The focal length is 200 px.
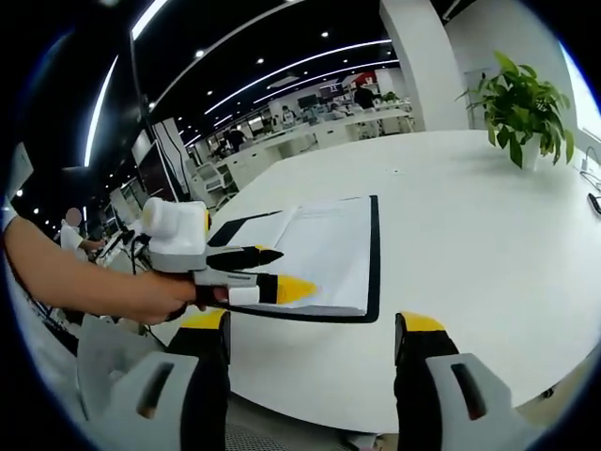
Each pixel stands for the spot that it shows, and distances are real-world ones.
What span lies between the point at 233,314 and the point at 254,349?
0.279 feet

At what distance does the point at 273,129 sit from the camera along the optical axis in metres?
5.521

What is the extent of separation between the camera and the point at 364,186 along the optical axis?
20.14 inches

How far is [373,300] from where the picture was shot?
0.234m

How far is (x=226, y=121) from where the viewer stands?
16.551ft

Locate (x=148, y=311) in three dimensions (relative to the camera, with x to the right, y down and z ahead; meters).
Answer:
(-0.177, 0.091, 0.153)

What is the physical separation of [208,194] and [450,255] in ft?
12.031

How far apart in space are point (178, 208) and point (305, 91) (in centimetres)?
680.6

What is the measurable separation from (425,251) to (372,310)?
0.128 meters

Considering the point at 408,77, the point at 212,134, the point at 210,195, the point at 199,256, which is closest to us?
the point at 199,256

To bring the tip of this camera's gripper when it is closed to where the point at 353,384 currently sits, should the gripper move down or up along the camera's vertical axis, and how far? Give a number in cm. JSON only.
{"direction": "down", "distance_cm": 9.7}

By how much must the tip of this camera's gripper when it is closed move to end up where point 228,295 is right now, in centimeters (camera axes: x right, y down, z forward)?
(-8.9, 0.8, 6.5)

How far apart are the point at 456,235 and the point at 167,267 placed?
400 mm

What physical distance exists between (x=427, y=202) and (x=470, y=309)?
0.255 m

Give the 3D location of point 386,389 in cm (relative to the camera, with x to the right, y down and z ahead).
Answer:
(7.7, 15.8, 13.7)

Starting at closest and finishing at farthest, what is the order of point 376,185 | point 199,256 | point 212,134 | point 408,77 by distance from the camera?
point 199,256
point 376,185
point 408,77
point 212,134

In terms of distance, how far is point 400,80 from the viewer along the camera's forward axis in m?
4.615

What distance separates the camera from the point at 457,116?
1779mm

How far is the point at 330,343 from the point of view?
206 millimetres

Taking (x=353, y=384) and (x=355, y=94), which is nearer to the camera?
(x=353, y=384)

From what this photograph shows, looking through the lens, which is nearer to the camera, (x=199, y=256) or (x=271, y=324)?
(x=199, y=256)

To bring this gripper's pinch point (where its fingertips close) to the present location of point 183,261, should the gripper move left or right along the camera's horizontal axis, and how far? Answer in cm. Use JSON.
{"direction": "left", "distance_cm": 12.7}

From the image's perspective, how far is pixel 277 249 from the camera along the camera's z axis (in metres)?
0.386

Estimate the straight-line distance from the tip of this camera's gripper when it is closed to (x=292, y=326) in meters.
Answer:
0.137

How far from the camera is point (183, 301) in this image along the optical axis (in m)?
0.180

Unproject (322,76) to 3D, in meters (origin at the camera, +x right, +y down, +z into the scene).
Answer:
(0.451, -4.909, 4.958)
